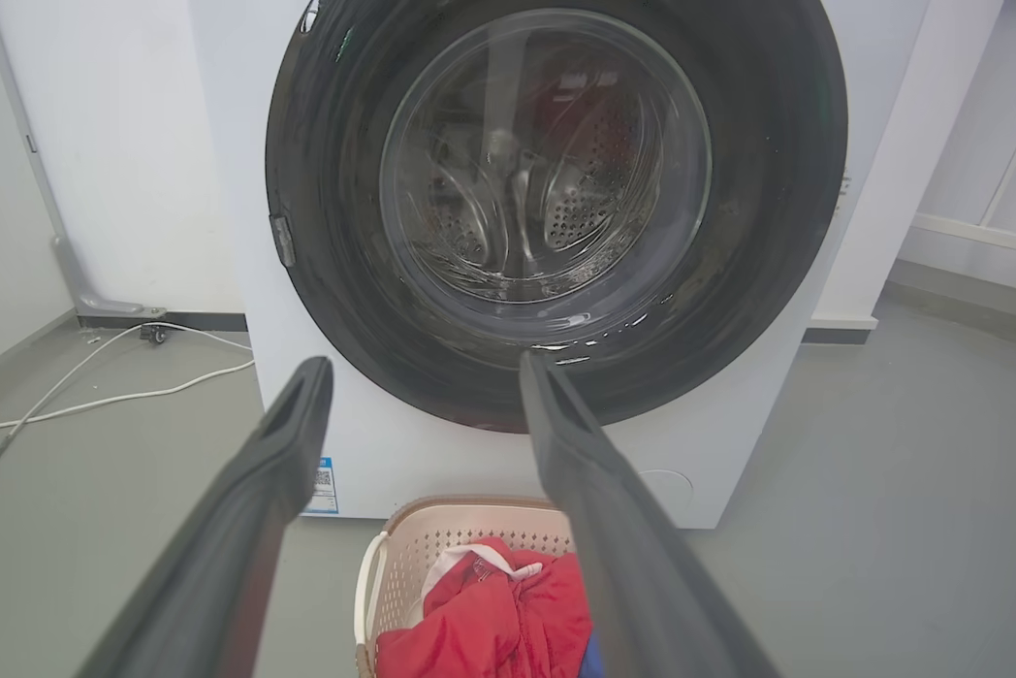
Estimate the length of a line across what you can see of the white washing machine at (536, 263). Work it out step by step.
True size ≈ 59.4 cm
Edge pixels: (238, 263), (830, 263)
Size in pixels = 830 - 238 = 592 px
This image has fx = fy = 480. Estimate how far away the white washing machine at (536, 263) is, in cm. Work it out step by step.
Distance from the camera = focal length · true size / size in pixels = 480 · 59.4 / 592 = 48.2 cm
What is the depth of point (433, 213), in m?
0.507
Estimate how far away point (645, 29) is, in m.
0.369
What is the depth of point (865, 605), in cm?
58.4
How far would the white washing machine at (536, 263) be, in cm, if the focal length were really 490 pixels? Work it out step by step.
Distance from the camera = focal length · true size / size in pixels = 490 · 59.4 / 592 = 49.2 cm
